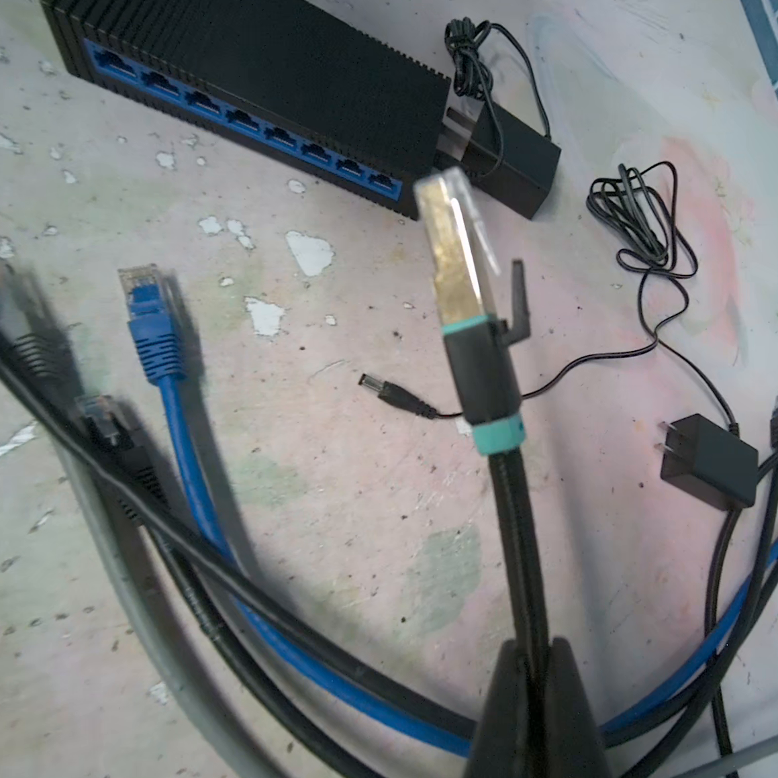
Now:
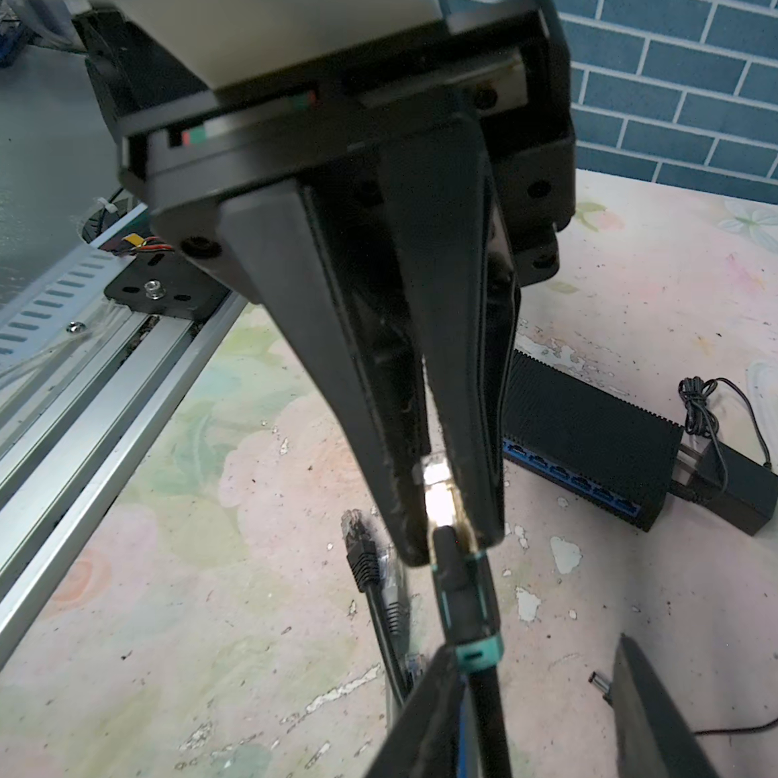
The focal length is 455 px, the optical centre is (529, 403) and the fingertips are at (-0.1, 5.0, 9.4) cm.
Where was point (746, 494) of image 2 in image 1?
[523, 166]
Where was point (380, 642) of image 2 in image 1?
[17, 391]
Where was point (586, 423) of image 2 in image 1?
[311, 63]
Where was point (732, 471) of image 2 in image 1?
[508, 138]
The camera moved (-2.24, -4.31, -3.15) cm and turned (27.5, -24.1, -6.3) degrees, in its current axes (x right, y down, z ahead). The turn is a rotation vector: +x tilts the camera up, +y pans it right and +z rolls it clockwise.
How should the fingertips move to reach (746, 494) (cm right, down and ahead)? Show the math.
Same point in image 1: (523, 166)
Lens distortion: small, but non-square pixels can throw off triangulation
Estimated depth ≈ 28.1 cm
Right of the camera ≈ 13.3 cm
Down from the camera ≈ 5.2 cm
Offset = (right, down, depth) - fingertips = (13.3, 5.2, 28.1) - (-0.1, 5.0, 9.4) = (13.4, 0.2, 18.7) cm
Between the fingers? no
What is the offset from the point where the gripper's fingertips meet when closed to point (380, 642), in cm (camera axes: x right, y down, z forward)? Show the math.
Same point in image 1: (17, 391)
Lens distortion: small, but non-square pixels can throw off triangulation
Estimated depth ≈ 21.4 cm
Right of the camera ≈ -7.0 cm
Down from the camera ≈ 10.5 cm
Offset = (right, down, depth) - fingertips = (-7.0, 10.5, 21.4) - (-0.1, 5.0, 9.4) = (-6.9, 5.5, 12.0) cm
Between the fingers? no
